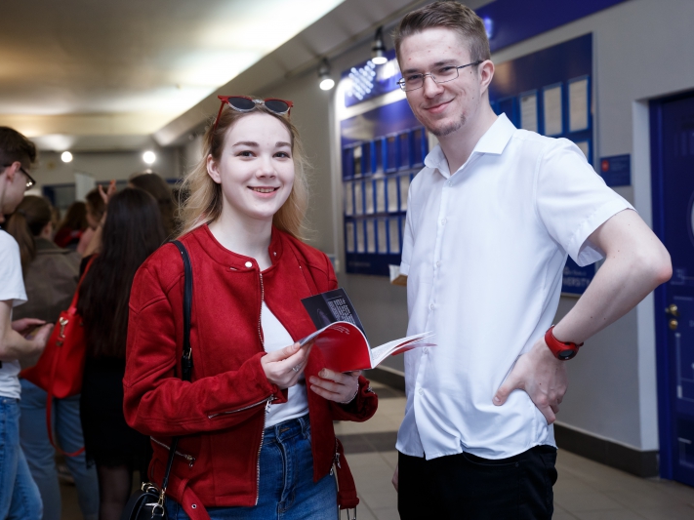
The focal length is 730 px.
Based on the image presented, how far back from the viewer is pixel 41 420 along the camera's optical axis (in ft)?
11.6

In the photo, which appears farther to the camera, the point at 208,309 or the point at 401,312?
the point at 401,312

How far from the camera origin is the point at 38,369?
3160 mm

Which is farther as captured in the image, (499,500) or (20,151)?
(20,151)

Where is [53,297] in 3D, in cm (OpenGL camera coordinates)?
(-152, -19, -376)

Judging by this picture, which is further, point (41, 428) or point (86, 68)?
point (86, 68)

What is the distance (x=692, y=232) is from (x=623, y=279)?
10.3ft

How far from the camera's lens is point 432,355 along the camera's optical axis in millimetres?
1828

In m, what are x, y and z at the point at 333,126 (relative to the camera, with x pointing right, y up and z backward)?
(-0.17, 1.62, -8.82)

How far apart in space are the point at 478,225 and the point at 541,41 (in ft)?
12.6

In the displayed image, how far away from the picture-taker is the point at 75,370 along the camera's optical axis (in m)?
3.01

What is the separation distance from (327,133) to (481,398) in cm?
758

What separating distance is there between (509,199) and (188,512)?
1.03 meters

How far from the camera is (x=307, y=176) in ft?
6.92

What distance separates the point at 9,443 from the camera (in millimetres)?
2532

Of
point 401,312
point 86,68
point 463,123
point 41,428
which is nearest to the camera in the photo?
point 463,123

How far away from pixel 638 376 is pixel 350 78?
494cm

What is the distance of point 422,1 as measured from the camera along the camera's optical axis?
6.40m

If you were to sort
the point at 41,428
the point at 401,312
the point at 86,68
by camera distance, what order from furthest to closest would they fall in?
the point at 86,68 > the point at 401,312 > the point at 41,428

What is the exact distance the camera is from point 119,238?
2.94 m

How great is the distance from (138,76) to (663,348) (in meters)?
10.2

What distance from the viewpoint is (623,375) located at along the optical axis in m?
4.64

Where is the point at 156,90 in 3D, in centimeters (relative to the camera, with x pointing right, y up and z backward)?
(-362, 323, -1383)
